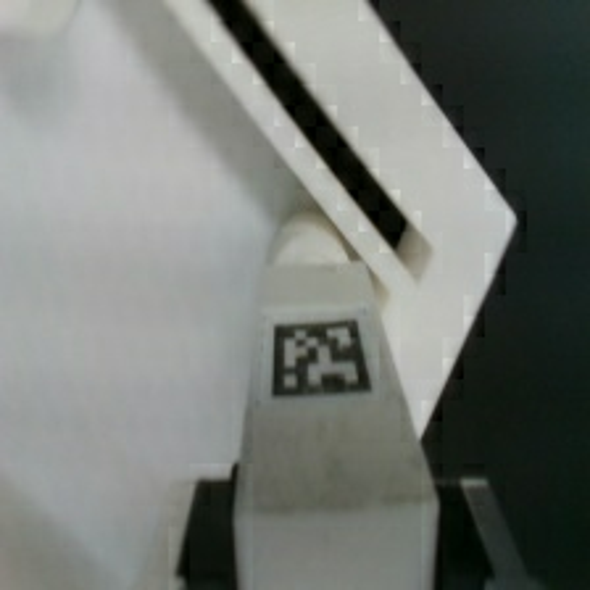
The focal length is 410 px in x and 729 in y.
> In this picture, how far from the camera is the surface at (x=309, y=122)?
It's about 0.142 m away.
> camera to the surface at (x=40, y=75) distance pls
The depth is 0.149 m.
> Say how much deeper the surface at (x=56, y=225) sits than the surface at (x=301, y=38).
0.032 m farther.
> Figure out whether the surface at (x=383, y=53) or the surface at (x=198, y=164) is nearer the camera.
The surface at (x=383, y=53) is closer to the camera.
